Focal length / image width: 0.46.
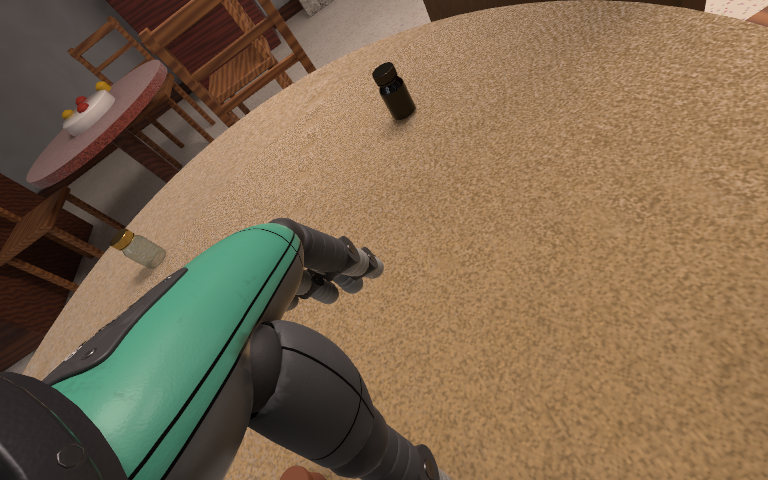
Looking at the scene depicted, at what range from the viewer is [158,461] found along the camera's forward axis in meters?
0.063

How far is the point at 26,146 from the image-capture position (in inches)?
161.68

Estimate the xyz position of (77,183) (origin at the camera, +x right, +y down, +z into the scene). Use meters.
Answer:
(-3.584, -0.661, 4.310)

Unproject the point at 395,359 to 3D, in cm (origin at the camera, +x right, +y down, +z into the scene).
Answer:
(1.3, 13.3, 41.1)

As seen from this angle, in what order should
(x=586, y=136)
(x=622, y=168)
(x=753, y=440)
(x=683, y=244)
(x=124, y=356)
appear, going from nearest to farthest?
(x=124, y=356) → (x=753, y=440) → (x=683, y=244) → (x=622, y=168) → (x=586, y=136)

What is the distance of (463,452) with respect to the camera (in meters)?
0.331

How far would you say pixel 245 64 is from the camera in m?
2.141

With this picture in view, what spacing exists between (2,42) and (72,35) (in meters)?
0.587

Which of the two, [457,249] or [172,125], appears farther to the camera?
[172,125]

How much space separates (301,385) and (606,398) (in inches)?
12.22

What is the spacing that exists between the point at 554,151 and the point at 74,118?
8.284 ft

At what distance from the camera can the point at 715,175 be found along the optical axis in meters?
0.363

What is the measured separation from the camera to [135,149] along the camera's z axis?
2.302m

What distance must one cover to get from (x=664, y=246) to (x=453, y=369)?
9.19 inches

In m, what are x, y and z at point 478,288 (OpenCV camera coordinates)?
(0.106, 0.054, 0.413)

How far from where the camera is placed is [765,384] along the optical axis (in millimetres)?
267

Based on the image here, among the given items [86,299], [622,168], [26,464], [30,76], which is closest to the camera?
[26,464]

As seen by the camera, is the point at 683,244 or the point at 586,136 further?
the point at 586,136

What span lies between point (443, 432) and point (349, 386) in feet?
0.951

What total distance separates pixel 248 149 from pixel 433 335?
0.698 meters

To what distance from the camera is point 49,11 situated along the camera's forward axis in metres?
3.457

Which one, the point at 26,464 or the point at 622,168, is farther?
the point at 622,168

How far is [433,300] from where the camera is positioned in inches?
16.95
